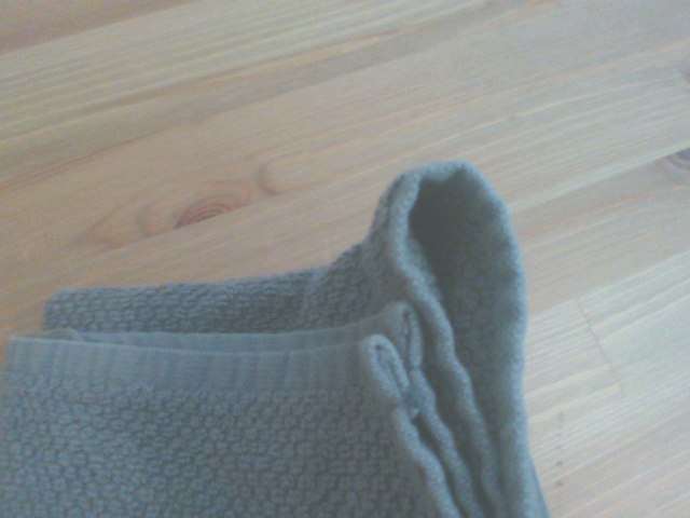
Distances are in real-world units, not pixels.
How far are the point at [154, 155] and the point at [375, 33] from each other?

12.3cm

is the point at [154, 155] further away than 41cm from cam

no

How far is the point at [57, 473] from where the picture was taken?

22.3cm

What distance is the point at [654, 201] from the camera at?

31.7cm

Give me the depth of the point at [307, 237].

28.7cm

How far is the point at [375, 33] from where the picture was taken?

32.1cm

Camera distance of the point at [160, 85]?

29.8cm

